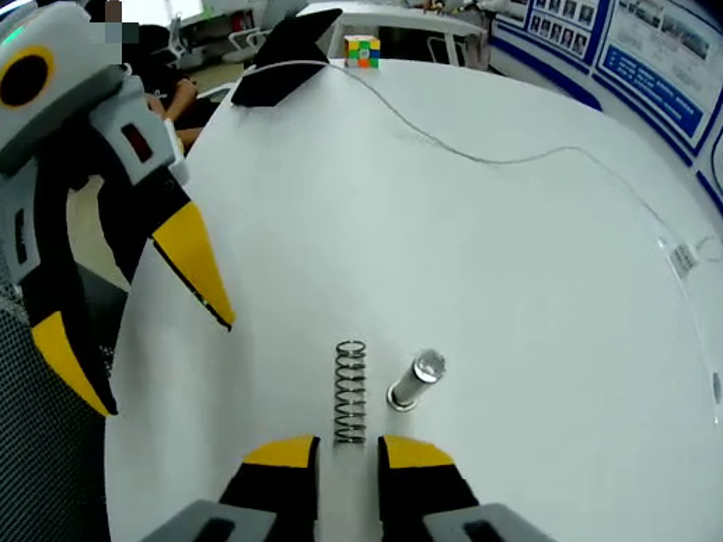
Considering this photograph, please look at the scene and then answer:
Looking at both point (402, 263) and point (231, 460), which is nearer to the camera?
point (231, 460)

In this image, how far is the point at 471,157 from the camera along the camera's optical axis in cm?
26.7

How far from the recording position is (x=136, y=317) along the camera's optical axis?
0.160 meters

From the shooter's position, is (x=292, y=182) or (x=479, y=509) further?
(x=292, y=182)

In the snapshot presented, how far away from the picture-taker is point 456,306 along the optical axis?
0.173 m

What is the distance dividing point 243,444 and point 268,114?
351 mm

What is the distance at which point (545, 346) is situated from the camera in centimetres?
15.8

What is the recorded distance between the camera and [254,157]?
10.21 inches

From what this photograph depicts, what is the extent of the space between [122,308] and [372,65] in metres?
0.517

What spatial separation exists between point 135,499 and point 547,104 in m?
0.763

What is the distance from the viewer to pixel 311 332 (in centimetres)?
16.0

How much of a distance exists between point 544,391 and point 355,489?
12.1 cm

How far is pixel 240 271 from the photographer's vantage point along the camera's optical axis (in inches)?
7.21

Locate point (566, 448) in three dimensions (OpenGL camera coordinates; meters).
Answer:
(0.124, -0.101, -0.119)

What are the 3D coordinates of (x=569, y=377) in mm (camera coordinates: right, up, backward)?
(134, -64, -145)

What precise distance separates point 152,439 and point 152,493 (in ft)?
0.113

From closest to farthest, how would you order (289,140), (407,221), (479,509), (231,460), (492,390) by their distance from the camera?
1. (479,509)
2. (231,460)
3. (492,390)
4. (407,221)
5. (289,140)

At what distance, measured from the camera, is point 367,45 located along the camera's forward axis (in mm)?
404

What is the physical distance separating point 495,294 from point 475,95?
0.374 meters

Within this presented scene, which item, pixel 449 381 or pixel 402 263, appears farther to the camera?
pixel 402 263

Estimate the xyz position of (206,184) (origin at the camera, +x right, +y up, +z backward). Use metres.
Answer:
(-0.141, 0.083, -0.238)

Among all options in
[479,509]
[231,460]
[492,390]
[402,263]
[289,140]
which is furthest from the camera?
[289,140]

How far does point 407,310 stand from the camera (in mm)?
170
